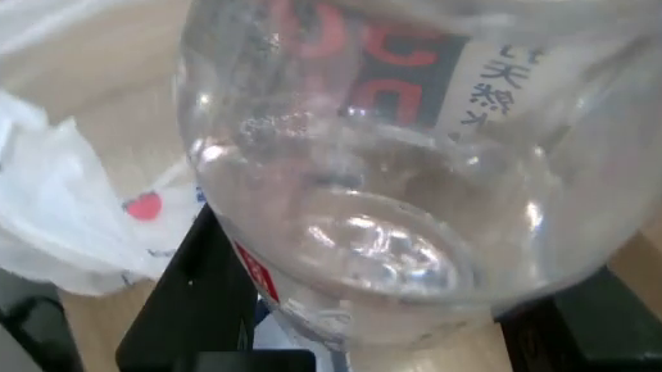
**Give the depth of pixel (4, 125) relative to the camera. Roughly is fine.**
Looking through the camera, pixel (4, 125) is about 11 in away.

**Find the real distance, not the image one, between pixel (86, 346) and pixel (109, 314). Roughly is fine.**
Pixel (109, 314) lies at a distance from pixel (86, 346) of about 1 in.

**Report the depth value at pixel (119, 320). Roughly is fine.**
Along the camera's viewing axis, pixel (119, 320) is 13 in out.

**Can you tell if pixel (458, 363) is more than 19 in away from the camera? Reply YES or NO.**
NO

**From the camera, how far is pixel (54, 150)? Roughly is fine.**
Seen from the camera, pixel (54, 150) lies at a depth of 11 in.

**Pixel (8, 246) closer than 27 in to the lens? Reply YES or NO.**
YES

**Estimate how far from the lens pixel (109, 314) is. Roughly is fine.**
The z-distance from the camera to pixel (109, 314) is 13 in.

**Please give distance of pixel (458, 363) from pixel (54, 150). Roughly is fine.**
Going straight from pixel (458, 363) to pixel (54, 150) covers 13 in.

